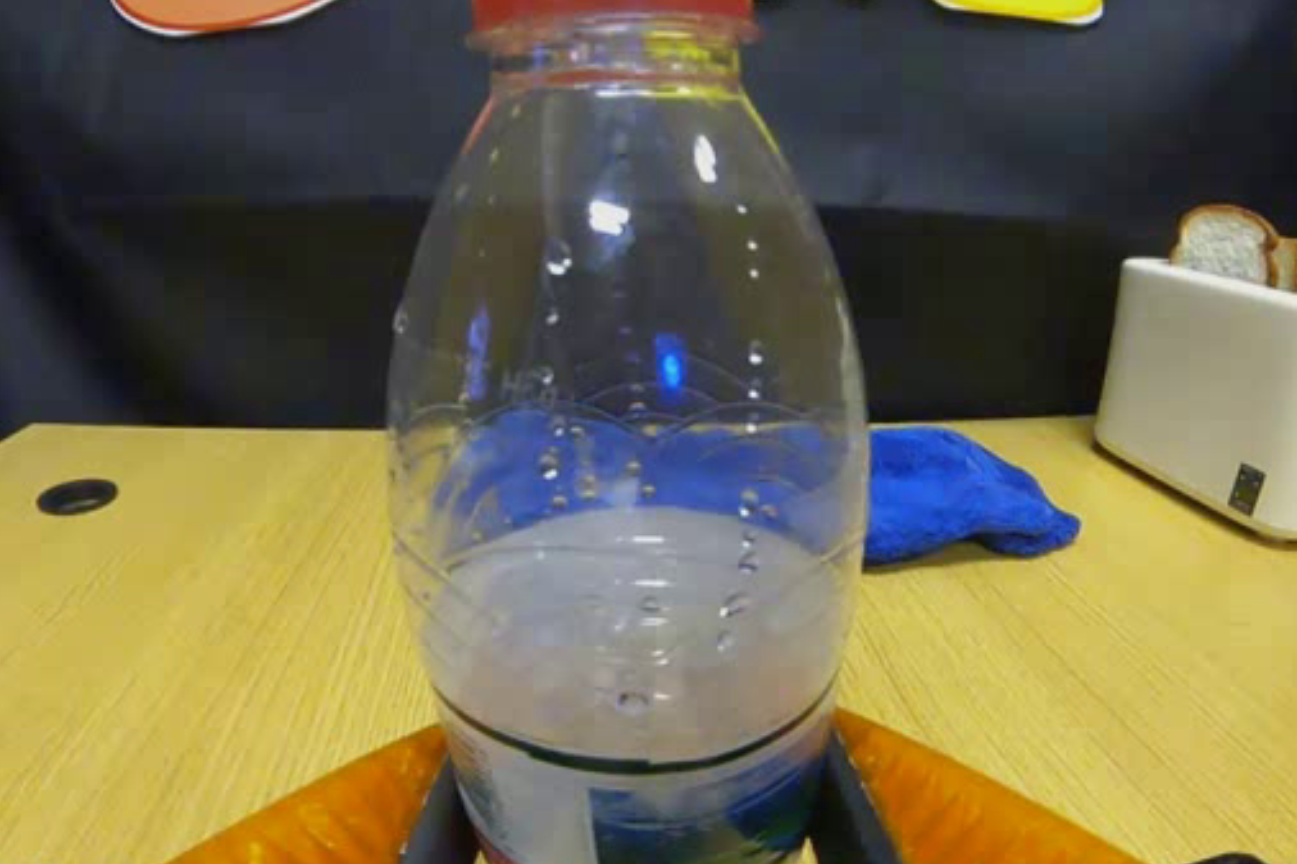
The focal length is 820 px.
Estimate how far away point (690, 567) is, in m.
0.083
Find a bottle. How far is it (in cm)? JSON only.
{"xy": [626, 357], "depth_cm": 7.9}
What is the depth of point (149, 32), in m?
0.458
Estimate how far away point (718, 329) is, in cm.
8.1
